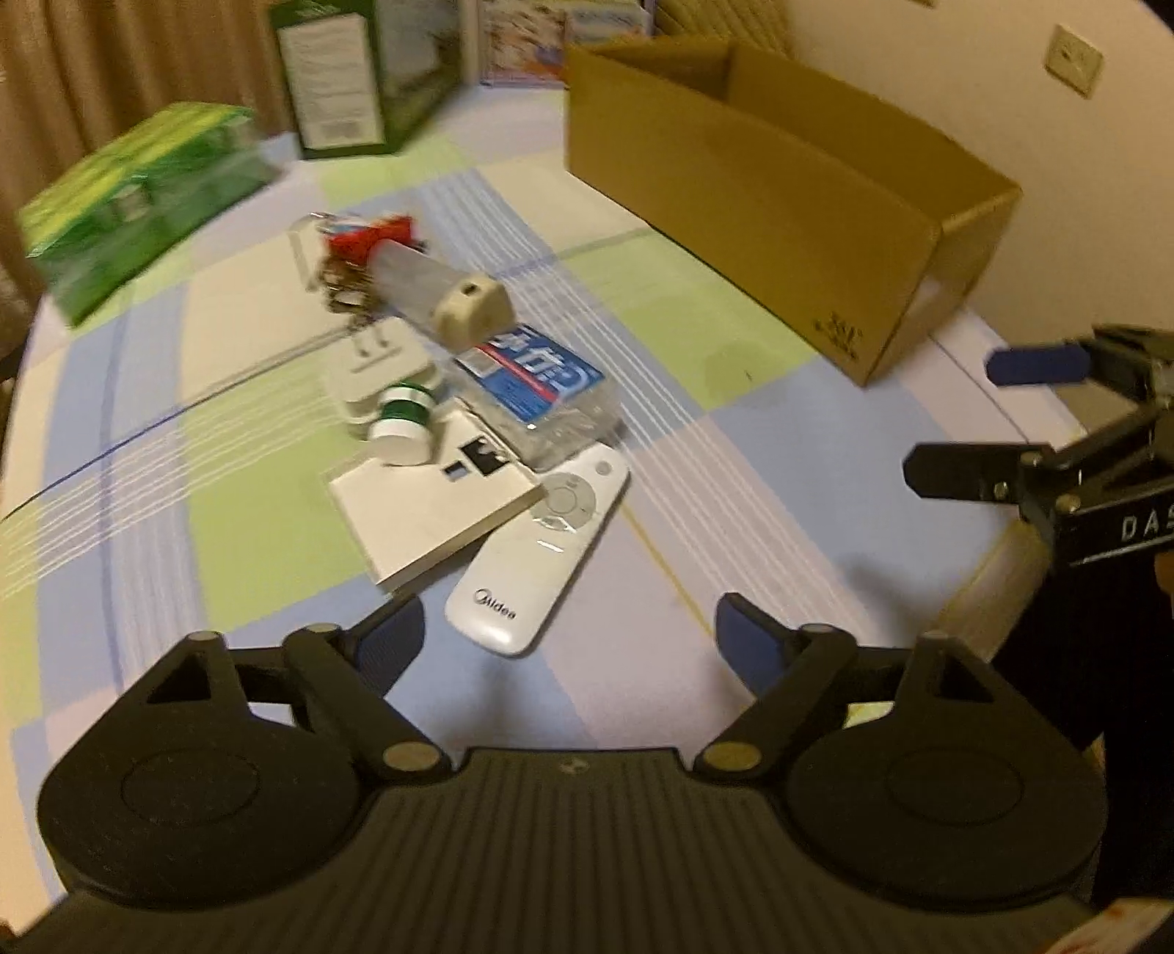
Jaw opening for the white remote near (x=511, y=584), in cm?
~3.7 cm
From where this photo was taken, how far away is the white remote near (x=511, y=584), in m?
~0.232 m
